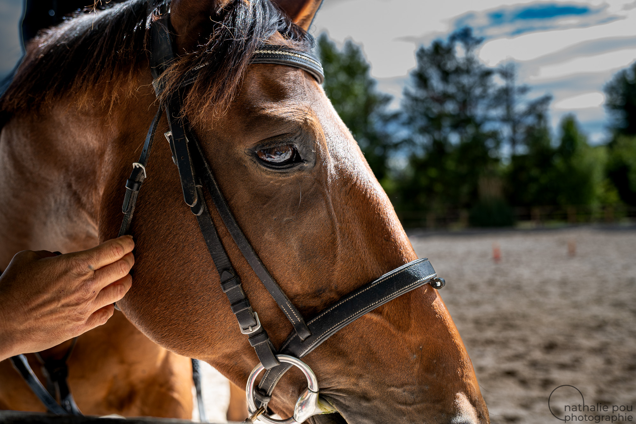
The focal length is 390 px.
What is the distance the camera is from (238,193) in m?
1.21

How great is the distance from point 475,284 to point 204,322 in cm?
910

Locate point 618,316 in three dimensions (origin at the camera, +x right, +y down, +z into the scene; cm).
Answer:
(496, 172, 640)

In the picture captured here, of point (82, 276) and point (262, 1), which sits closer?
point (82, 276)

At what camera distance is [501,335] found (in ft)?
19.6

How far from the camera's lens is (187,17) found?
1.26 meters

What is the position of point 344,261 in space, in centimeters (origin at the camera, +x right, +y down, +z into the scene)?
(8, 15, 120)

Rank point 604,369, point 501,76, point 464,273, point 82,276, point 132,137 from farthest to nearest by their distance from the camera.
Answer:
point 501,76, point 464,273, point 604,369, point 132,137, point 82,276

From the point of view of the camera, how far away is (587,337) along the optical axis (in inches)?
223

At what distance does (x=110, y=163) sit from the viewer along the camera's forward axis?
1310 millimetres

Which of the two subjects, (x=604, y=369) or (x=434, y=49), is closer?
(x=604, y=369)

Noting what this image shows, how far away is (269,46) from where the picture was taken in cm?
128

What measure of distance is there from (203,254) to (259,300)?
228mm

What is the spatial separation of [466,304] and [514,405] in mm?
3674

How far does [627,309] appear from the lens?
22.0ft

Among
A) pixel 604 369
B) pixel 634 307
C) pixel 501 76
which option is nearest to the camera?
pixel 604 369

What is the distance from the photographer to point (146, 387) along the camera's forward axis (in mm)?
1947

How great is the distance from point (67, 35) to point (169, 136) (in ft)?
2.26

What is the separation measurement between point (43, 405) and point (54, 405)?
8.2 inches

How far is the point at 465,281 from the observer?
964 centimetres

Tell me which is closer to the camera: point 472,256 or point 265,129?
point 265,129

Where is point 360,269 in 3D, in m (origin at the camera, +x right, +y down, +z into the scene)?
(0.13, 0.18, 1.21)

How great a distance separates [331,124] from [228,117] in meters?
0.34
